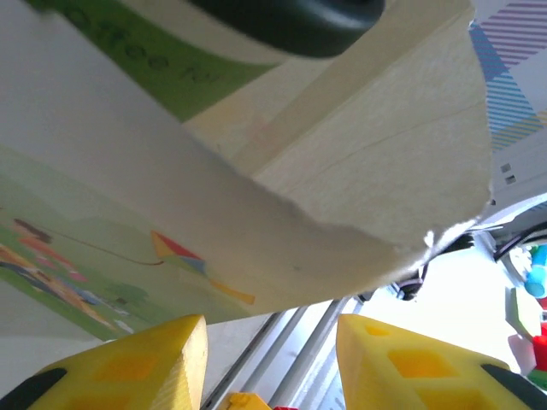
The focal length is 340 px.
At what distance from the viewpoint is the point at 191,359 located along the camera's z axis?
0.076m

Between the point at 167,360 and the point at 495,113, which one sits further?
the point at 495,113

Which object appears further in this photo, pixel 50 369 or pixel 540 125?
pixel 540 125

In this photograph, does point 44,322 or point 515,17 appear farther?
point 515,17

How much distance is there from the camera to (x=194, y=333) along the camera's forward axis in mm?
79

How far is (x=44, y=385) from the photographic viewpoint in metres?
0.058

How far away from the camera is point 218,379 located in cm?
28.6

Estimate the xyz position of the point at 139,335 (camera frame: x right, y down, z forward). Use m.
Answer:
(-0.030, 0.030, 0.077)

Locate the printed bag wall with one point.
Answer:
(172,189)

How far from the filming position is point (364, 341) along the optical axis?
0.073 meters

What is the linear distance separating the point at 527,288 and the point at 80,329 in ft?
2.576

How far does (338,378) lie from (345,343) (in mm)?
317

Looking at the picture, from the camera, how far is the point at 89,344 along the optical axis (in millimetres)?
241

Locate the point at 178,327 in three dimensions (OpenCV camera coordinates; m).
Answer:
(-0.022, 0.029, 0.081)

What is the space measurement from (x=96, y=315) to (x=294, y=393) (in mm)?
213

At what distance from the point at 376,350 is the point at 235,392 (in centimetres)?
26.1

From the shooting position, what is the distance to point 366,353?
6.8cm

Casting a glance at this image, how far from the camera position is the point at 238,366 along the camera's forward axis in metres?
0.300
